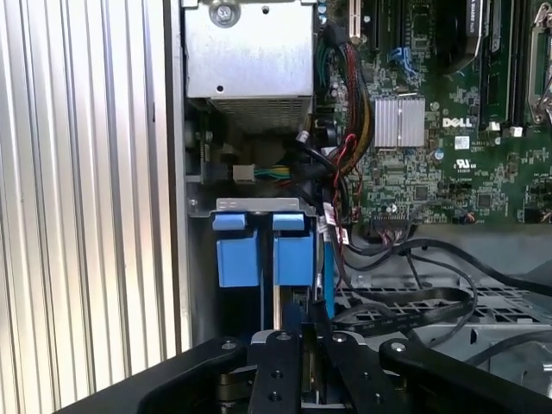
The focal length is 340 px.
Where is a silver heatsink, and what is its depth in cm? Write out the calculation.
Location: (399, 116)
Opposite edges: (399, 97), (399, 147)
Apparent span = 147 - 97 = 50 px
Actual span ≈ 4.3 cm
Distance from the camera = focal length * actual span / apparent span = 340 * 4.3 / 50 = 29.2 cm
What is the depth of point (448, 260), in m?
0.33
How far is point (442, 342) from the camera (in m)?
0.24
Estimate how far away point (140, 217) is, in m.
0.34
